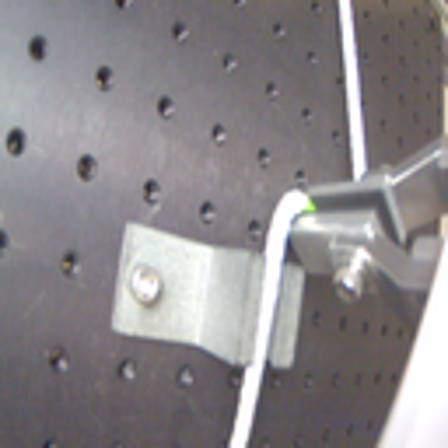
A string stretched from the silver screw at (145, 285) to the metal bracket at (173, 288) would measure 0.013 m.
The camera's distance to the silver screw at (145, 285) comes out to 0.118 m.
